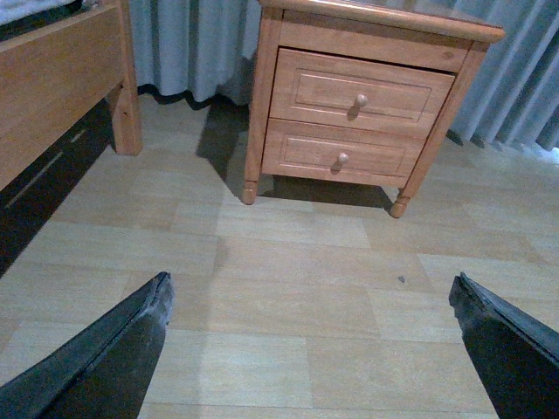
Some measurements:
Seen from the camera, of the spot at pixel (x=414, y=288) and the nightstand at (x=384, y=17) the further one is the spot at pixel (x=414, y=288).
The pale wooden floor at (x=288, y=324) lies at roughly 64.6 cm from the camera.
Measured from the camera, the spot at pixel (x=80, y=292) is 62.7 cm away.
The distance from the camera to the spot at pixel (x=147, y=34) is 105.2 cm.
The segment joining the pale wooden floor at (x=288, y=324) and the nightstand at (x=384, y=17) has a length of 58.7 cm.
